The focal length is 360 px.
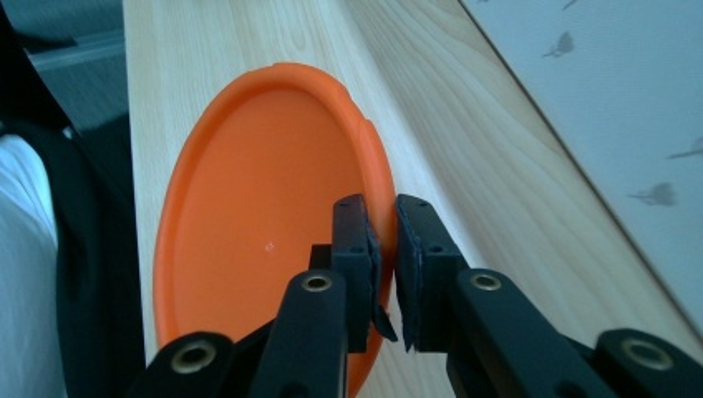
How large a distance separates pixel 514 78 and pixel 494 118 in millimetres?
40

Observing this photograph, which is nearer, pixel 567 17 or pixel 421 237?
pixel 421 237

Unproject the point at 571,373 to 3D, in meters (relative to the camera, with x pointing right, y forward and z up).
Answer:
(0.031, 0.050, -0.024)

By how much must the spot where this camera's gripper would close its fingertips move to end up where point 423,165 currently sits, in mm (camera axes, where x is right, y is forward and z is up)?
(36, 109, 27)

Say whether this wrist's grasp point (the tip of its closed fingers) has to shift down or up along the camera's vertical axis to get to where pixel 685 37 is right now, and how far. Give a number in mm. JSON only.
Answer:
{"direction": "up", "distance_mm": 71}

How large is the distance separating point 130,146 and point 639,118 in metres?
0.37

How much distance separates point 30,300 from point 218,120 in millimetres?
161

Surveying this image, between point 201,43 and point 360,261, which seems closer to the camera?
point 360,261

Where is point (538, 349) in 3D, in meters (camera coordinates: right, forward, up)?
(0.028, 0.054, -0.023)

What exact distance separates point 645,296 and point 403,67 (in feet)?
0.65

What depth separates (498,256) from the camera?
19.5cm

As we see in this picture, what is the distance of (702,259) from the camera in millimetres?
162

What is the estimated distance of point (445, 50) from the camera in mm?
265

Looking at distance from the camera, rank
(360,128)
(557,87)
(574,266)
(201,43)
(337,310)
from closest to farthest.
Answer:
1. (337,310)
2. (360,128)
3. (574,266)
4. (557,87)
5. (201,43)

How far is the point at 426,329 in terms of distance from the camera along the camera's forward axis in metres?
0.08

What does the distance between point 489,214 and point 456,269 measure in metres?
0.14

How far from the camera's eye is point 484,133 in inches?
9.10

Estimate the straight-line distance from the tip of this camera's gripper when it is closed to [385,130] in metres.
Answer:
0.13

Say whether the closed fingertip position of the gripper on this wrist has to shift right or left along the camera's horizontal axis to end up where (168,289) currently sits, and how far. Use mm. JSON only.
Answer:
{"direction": "left", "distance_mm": 102}

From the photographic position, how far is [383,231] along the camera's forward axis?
0.10 m

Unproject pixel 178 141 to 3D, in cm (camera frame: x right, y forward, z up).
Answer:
(-11.2, 23.4, 3.7)

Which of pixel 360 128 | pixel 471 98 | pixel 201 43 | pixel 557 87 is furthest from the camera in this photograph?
pixel 201 43

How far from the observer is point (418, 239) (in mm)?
83

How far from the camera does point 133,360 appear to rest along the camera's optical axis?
0.764ft

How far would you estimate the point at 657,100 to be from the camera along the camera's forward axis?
16.1cm

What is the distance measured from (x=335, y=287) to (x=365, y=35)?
0.25 m

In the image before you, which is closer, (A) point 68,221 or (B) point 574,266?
(B) point 574,266
